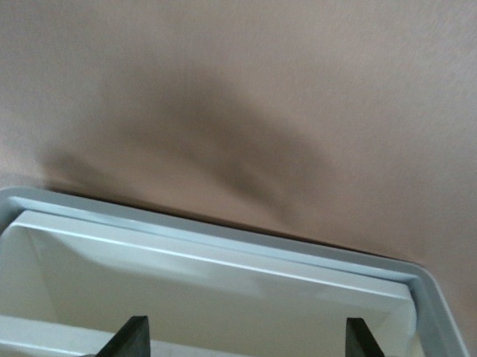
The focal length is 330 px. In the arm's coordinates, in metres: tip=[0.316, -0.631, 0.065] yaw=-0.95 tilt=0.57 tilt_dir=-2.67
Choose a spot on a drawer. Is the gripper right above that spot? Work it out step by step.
Drawer: pixel (249, 258)
Where the gripper would land: (247, 336)
Offset right in the image ~ -0.006 m
Offset up in the image ~ 0.000 m
Image right, in the arm's axes = (cos(yaw), sin(yaw)) = (cos(-0.95), sin(-0.95)) = (0.582, -0.813)
Image up, in the arm's axes = (-sin(yaw), cos(yaw)) = (0.813, 0.582)
Move = offset right * image right + offset up * image up = -0.006 * (0.582, -0.813) + 0.000 * (0.813, 0.582) = (-0.003, 0.005) m
New position = tip + move = (0.316, -0.631) + (-0.003, 0.005) = (0.313, -0.626) m
Distance to move = sqrt((-0.003)**2 + 0.005**2) = 0.006 m
Lined up (within 0.02 m)? 0.006 < 0.02, so yes
